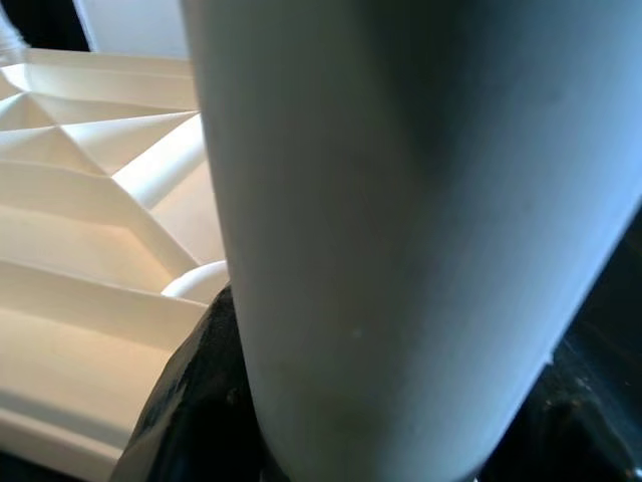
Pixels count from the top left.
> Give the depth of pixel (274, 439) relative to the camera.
The distance between the camera and pixel (274, 439) comes out to 0.061 m.
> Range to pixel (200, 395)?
From the look of it, pixel (200, 395) is 0.058 m from the camera.
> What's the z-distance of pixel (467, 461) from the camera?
Pixel (467, 461) appears at a camera distance of 0.057 m.
